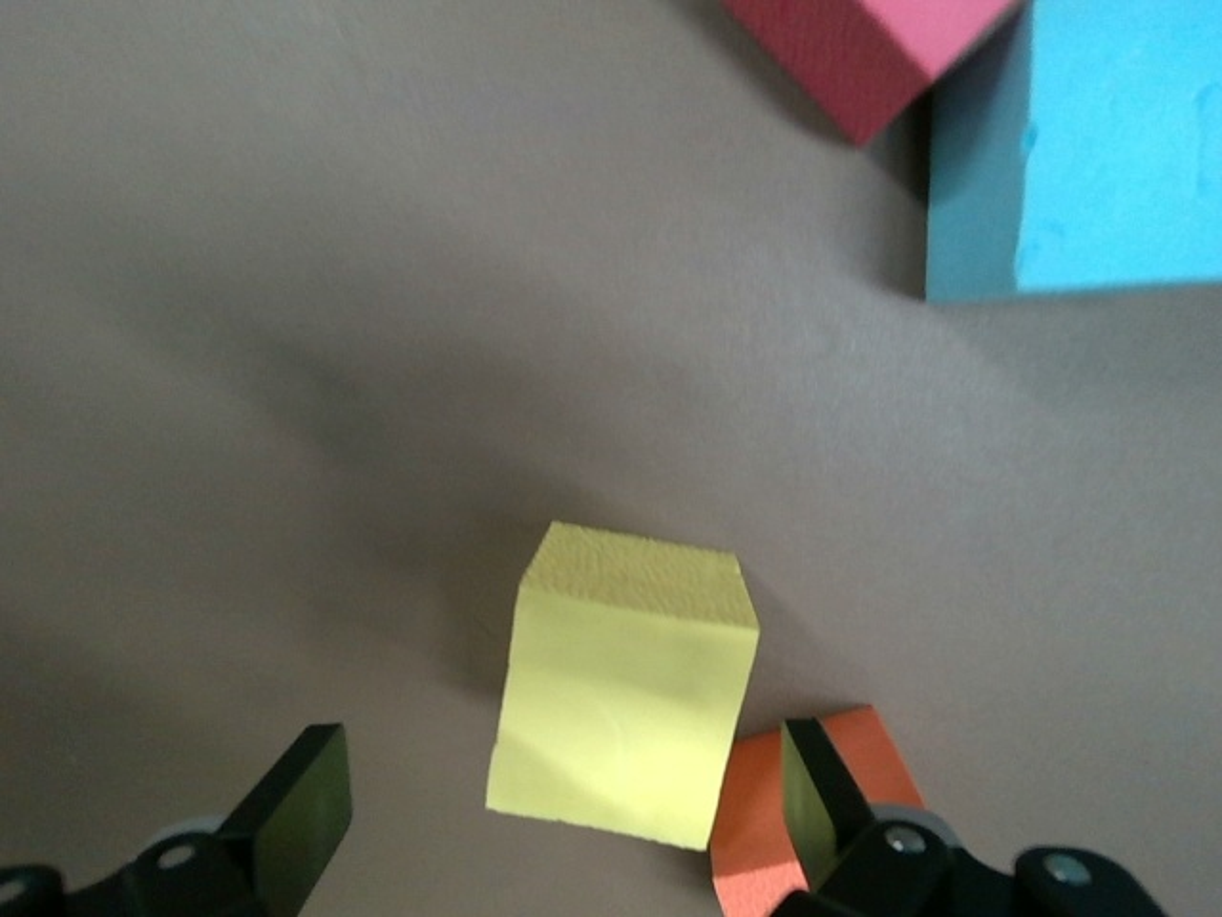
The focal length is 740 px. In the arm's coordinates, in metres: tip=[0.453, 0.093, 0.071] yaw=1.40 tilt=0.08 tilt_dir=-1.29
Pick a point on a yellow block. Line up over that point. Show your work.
Yellow block: at (634, 629)
Spot straight below the gripper: (575, 694)
Gap right in the picture ≈ 0.014 m
Gap up in the picture ≈ 0.017 m
Picture right, in the arm's axes = (cos(yaw), sin(yaw)) = (cos(1.40), sin(1.40)) = (0.170, 0.985)
Picture up, in the arm's axes = (-sin(yaw), cos(yaw)) = (-0.985, 0.170)
Move = gap right · picture right + gap up · picture up = 0.014 · (0.170, 0.985) + 0.017 · (-0.985, 0.170) = (-0.014, 0.017) m
Target = tip + move = (0.453, 0.093) + (-0.014, 0.017) = (0.439, 0.110) m
Length of the move = √((-0.014)² + 0.017²) = 0.022 m
Lined up to begin with (within 0.02 m)? 0.022 ≥ 0.02, so no
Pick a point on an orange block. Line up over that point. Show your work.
Orange block: at (757, 870)
Spot straight below the gripper: (575, 694)
Gap right in the picture ≈ 0.046 m
Gap up in the picture ≈ -0.047 m
Picture right, in the arm's axes = (cos(yaw), sin(yaw)) = (cos(1.40), sin(1.40)) = (0.170, 0.985)
Picture up, in the arm's axes = (-sin(yaw), cos(yaw)) = (-0.985, 0.170)
Move = gap right · picture right + gap up · picture up = 0.046 · (0.170, 0.985) + (-0.047) · (-0.985, 0.170) = (0.054, 0.037) m
Target = tip + move = (0.453, 0.093) + (0.054, 0.037) = (0.507, 0.130) m
Length of the move = √(0.054² + 0.037²) = 0.065 m
Lined up to begin with (within 0.02 m)? 0.065 ≥ 0.02, so no
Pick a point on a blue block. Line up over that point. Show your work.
Blue block: at (1075, 180)
Spot straight below the gripper: (575, 694)
Gap right in the picture ≈ 0.111 m
Gap up in the picture ≈ 0.120 m
Picture right, in the arm's axes = (cos(yaw), sin(yaw)) = (cos(1.40), sin(1.40)) = (0.170, 0.985)
Picture up, in the arm's axes = (-sin(yaw), cos(yaw)) = (-0.985, 0.170)
Move = gap right · picture right + gap up · picture up = 0.111 · (0.170, 0.985) + 0.120 · (-0.985, 0.170) = (-0.099, 0.130) m
Target = tip + move = (0.453, 0.093) + (-0.099, 0.130) = (0.354, 0.223) m
Length of the move = √((-0.099)² + 0.130²) = 0.163 m
Lined up to begin with (within 0.02 m)? 0.163 ≥ 0.02, so no
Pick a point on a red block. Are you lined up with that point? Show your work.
Red block: at (863, 56)
Spot straight below the gripper: (575, 694)
Gap right in the picture ≈ 0.068 m
Gap up in the picture ≈ 0.152 m
Picture right, in the arm's axes = (cos(yaw), sin(yaw)) = (cos(1.40), sin(1.40)) = (0.170, 0.985)
Picture up, in the arm's axes = (-sin(yaw), cos(yaw)) = (-0.985, 0.170)
Move = gap right · picture right + gap up · picture up = 0.068 · (0.170, 0.985) + 0.152 · (-0.985, 0.170) = (-0.138, 0.093) m
Target = tip + move = (0.453, 0.093) + (-0.138, 0.093) = (0.315, 0.186) m
Length of the move = √((-0.138)² + 0.093²) = 0.166 m
Lined up (within 0.02 m)? 0.166 ≥ 0.02, so no
